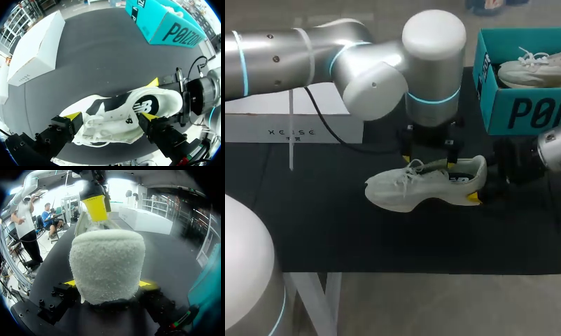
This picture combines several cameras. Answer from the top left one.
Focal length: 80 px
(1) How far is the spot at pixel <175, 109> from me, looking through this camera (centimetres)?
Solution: Depth: 10.8 centimetres.
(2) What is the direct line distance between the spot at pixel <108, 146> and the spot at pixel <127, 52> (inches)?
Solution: Roughly 11.7 inches.
